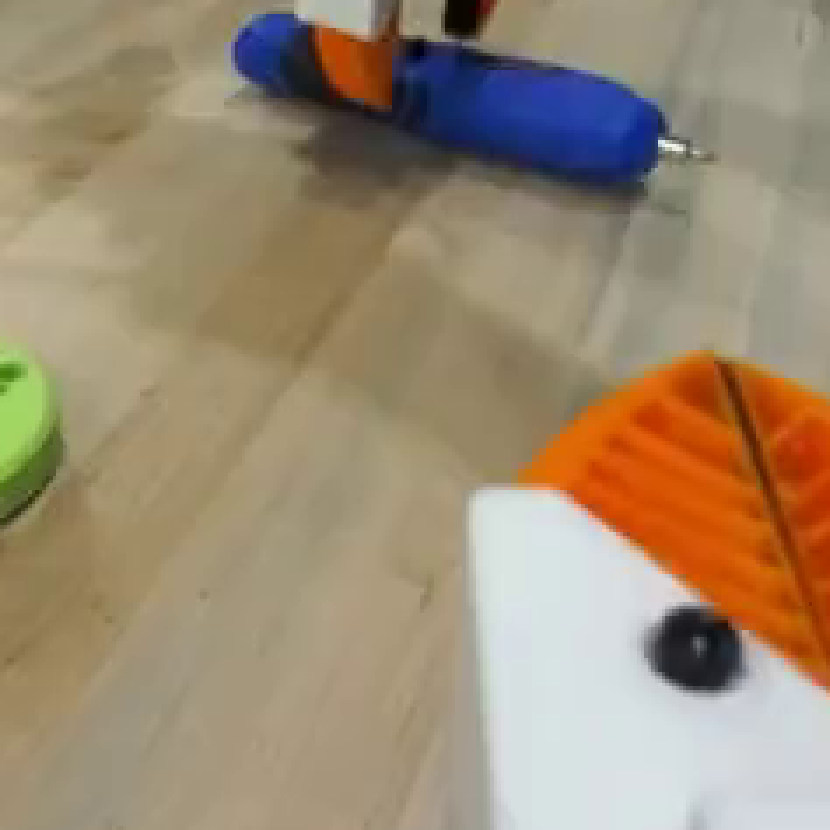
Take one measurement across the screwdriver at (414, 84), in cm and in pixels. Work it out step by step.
Physical size ≈ 23.0 cm
Opposite edges: (235, 40), (711, 158)
Size in the image = √((711 − 235)² + (158 − 40)²) = 490 px
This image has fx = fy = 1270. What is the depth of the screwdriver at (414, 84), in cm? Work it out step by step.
Depth = focal length × physical size / size in the image = 1270 × 23.0 / 490 = 59.6 cm
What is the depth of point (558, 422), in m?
0.440
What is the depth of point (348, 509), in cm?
40.0
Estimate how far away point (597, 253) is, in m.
0.525
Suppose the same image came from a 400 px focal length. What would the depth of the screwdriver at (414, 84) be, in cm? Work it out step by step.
Depth = focal length × physical size / size in the image = 400 × 23.0 / 490 = 18.8 cm
